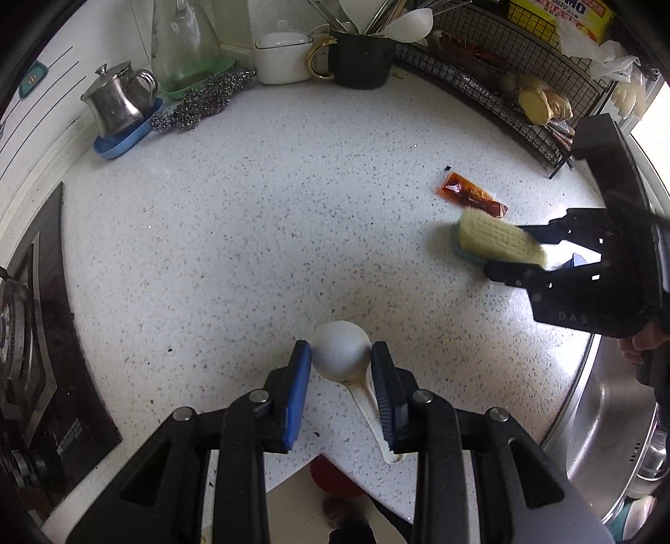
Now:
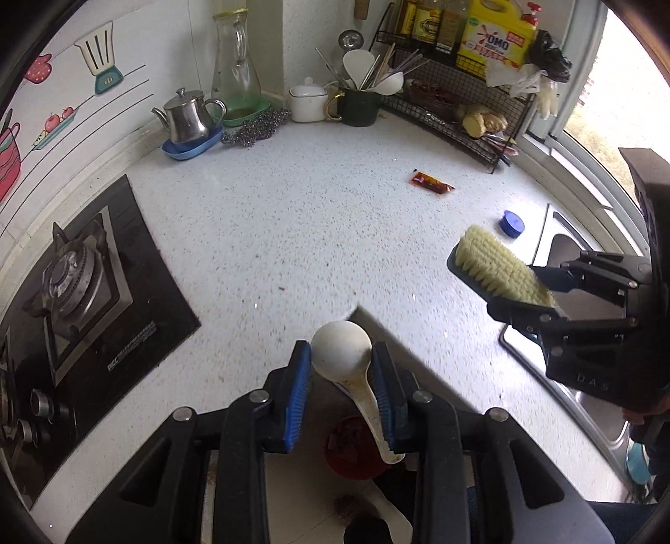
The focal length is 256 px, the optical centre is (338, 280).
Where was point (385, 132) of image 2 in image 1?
[400, 99]
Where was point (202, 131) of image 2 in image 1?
[134, 114]
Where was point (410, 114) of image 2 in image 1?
[438, 76]
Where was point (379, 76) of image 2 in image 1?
[394, 18]
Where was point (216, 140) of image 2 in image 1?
[147, 126]
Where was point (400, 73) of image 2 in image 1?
[427, 10]
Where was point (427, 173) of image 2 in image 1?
[466, 176]
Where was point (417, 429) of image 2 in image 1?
on the gripper
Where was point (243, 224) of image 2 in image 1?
[154, 282]
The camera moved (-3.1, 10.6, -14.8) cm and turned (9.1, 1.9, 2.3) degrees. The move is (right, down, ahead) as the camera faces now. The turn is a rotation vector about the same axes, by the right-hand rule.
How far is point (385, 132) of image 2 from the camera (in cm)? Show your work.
In image 1: (400, 99)
Lens distortion: too large to triangulate
Depth by eye: about 45.1 cm
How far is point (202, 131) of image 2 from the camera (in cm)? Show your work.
In image 1: (134, 114)
Lens distortion: too large to triangulate
Depth by eye: about 36.8 cm
